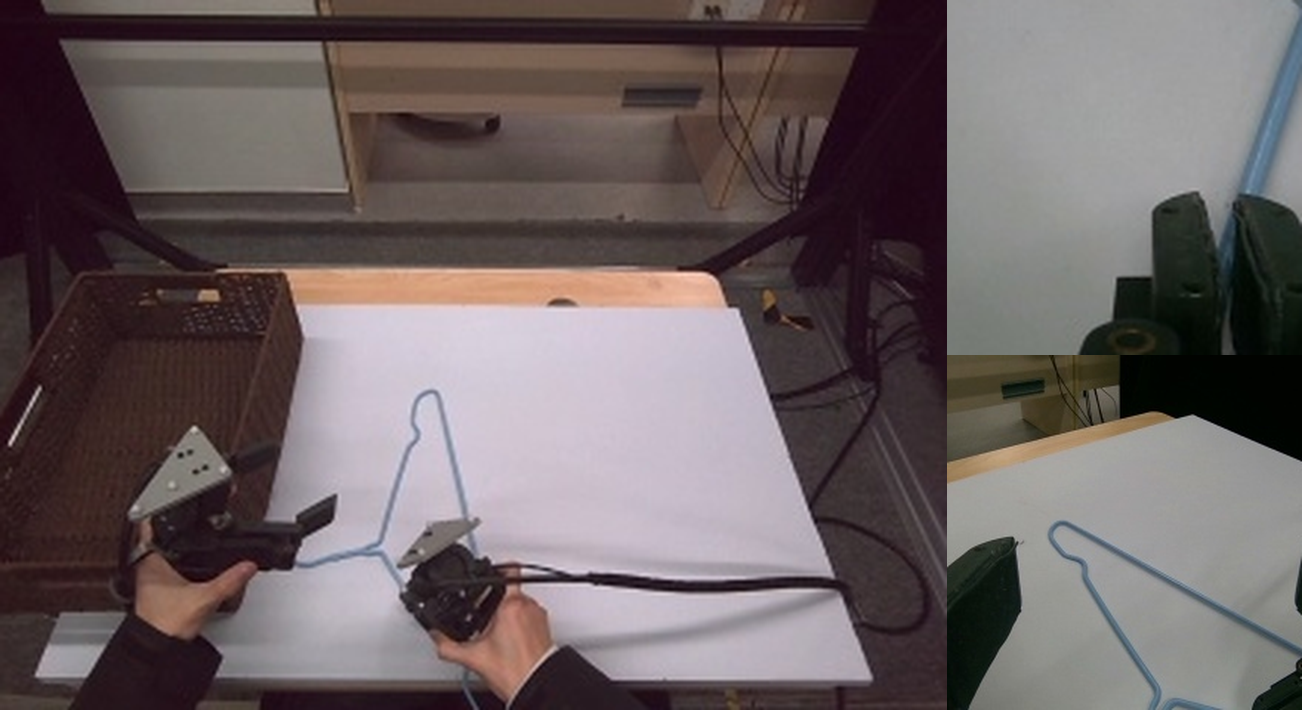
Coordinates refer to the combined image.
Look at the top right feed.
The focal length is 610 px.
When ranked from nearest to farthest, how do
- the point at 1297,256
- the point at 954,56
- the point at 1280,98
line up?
the point at 1297,256
the point at 1280,98
the point at 954,56

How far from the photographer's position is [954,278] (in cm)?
12.0

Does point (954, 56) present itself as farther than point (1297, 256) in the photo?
Yes

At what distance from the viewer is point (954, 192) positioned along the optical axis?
0.13m

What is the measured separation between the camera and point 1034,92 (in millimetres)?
133

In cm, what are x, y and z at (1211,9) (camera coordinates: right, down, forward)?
(1.9, -3.7, 13.4)

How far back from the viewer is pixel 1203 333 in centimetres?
7.2

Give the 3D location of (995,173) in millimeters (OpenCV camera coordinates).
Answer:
(-27, -1, 128)

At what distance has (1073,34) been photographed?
0.451 feet

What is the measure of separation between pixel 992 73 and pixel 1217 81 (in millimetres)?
50

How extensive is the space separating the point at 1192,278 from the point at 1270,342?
12 mm

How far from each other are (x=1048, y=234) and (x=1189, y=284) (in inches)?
2.01

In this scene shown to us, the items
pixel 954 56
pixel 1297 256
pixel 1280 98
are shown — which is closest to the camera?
pixel 1297 256

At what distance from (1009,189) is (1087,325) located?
33 millimetres

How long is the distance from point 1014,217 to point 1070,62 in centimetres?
3.7

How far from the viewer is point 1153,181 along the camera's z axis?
0.12 m

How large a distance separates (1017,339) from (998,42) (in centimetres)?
6.7

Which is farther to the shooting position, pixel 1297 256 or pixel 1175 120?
pixel 1175 120

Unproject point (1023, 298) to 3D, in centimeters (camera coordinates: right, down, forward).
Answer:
(-1.9, 2.3, 11.6)

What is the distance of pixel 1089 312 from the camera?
0.369ft

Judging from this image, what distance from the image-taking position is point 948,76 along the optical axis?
13.9 cm

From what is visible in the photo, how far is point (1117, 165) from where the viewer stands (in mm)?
123

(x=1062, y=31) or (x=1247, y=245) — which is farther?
(x=1062, y=31)
